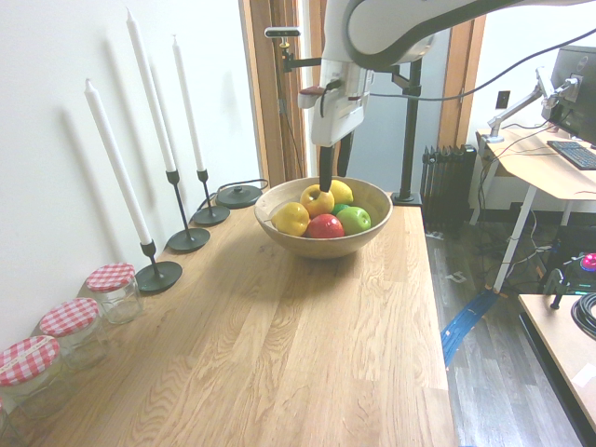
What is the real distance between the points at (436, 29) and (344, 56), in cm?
17.2
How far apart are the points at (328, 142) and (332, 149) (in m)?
0.04
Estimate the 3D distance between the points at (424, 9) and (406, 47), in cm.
4.3
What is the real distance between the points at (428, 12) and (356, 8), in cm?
8.8
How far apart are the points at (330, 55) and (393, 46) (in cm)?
15.6
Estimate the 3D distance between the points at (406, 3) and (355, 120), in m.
0.27
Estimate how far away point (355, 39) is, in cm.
47.4
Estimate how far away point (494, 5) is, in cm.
40.6
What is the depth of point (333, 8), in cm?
56.0
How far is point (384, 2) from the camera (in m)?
0.45
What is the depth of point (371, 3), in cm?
45.1
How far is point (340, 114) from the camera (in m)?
0.61
